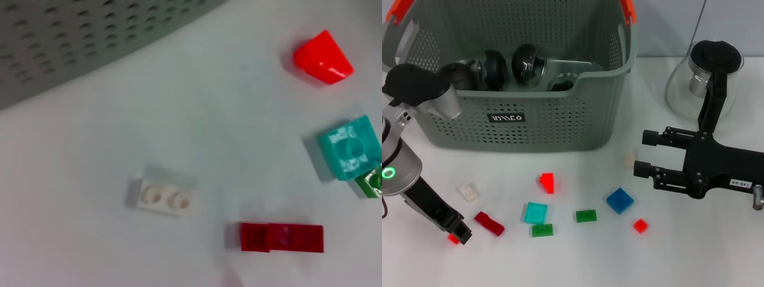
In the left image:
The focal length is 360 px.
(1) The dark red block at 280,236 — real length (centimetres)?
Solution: Approx. 3.2 cm.
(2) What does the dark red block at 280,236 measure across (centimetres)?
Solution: Approx. 1.5 cm.
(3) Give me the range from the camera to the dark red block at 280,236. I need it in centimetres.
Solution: Approx. 21.6 cm.
